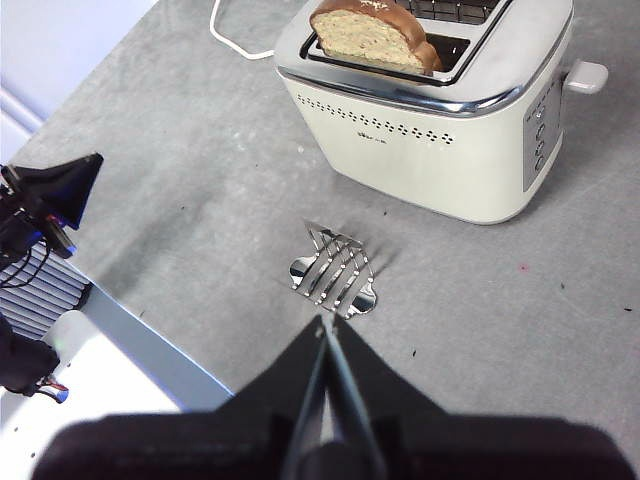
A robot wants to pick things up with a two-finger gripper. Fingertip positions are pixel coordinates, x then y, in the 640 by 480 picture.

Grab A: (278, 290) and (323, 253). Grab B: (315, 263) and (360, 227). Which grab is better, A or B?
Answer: B

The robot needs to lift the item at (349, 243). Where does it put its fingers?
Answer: [[325, 258], [344, 230]]

